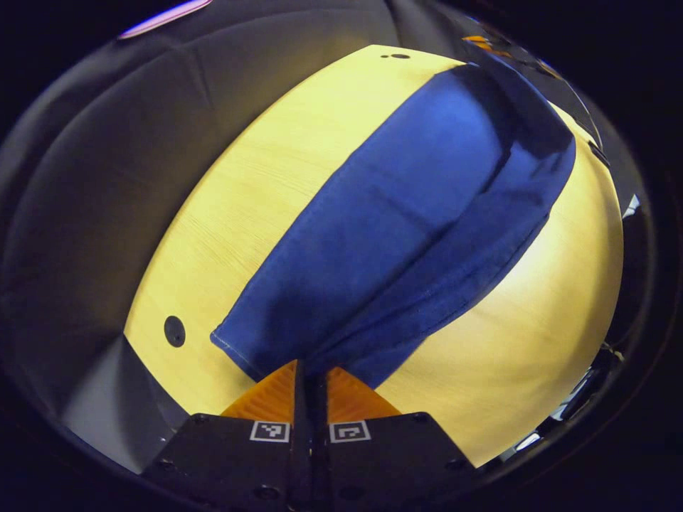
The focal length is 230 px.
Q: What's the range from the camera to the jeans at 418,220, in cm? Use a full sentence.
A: Along the camera's viewing axis, the jeans at 418,220 is 23.1 cm out.
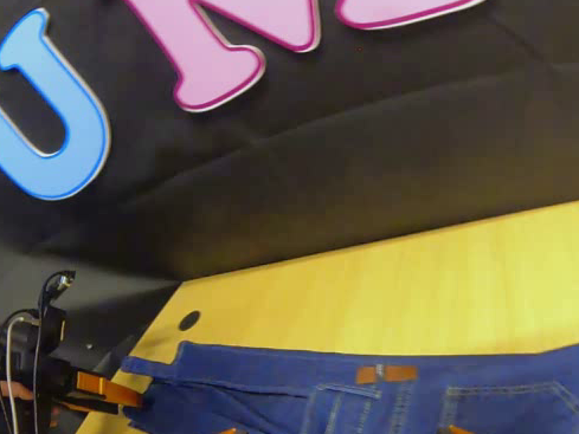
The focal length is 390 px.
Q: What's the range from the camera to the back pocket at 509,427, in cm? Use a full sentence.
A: Along the camera's viewing axis, the back pocket at 509,427 is 22.4 cm out.
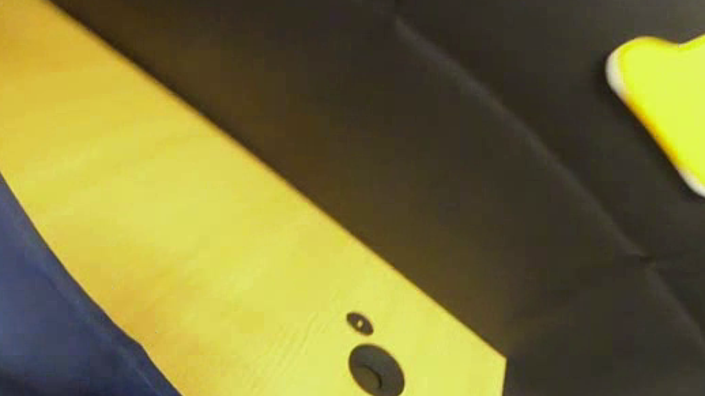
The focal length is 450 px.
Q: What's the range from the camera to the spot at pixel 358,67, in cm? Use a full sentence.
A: Along the camera's viewing axis, the spot at pixel 358,67 is 34.4 cm out.
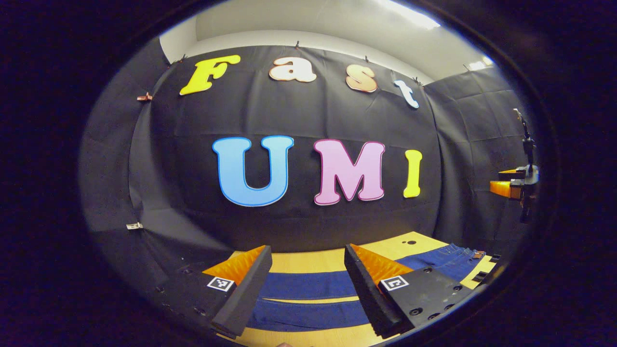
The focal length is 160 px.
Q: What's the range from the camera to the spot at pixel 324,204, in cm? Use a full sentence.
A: Along the camera's viewing axis, the spot at pixel 324,204 is 67.8 cm out.
